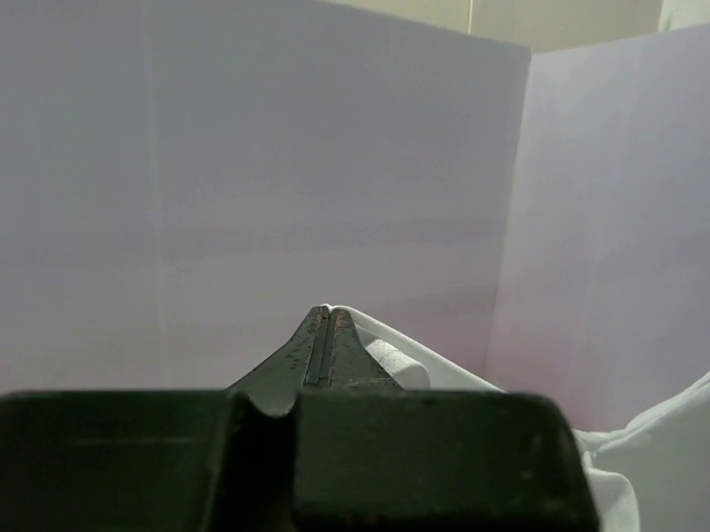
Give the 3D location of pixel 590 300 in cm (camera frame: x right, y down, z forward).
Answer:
(52.2, 6.6, 92.4)

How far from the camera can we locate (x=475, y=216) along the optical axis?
41.37 inches

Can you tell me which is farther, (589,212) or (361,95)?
(589,212)

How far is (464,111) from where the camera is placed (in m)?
0.95

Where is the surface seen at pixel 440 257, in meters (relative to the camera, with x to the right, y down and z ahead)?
(0.223, -0.030, 1.031)

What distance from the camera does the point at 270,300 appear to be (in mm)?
850

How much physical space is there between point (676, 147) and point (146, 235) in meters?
0.92

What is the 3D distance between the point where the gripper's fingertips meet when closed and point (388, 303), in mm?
852

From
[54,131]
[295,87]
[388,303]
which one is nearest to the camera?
[54,131]

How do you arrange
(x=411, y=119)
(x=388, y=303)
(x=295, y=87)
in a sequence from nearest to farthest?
(x=295, y=87)
(x=411, y=119)
(x=388, y=303)

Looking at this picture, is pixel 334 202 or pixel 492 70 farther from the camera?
pixel 492 70

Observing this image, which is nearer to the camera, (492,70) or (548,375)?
(492,70)

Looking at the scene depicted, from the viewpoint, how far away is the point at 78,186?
0.65 meters

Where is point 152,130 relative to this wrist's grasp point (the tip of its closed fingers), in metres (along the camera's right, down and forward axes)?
(-0.299, -0.236, 0.529)

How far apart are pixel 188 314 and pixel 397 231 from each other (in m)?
0.46

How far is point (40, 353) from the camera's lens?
684mm

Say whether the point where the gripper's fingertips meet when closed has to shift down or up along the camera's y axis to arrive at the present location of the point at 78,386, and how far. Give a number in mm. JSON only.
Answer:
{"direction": "down", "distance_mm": 178}

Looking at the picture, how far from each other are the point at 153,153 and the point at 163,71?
125mm

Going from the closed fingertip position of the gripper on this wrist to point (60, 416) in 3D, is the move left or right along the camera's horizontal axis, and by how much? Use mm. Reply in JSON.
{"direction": "left", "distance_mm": 17}

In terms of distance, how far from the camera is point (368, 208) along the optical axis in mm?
903

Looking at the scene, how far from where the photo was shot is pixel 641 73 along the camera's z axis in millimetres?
789

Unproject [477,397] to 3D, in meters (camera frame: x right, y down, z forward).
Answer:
(0.010, 0.010, 0.034)

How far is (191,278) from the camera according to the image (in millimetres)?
767

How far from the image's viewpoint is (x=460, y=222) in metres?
1.03

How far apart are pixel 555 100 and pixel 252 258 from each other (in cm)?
73.3

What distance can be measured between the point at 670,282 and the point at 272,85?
0.80 metres

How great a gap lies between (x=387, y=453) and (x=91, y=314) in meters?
0.80
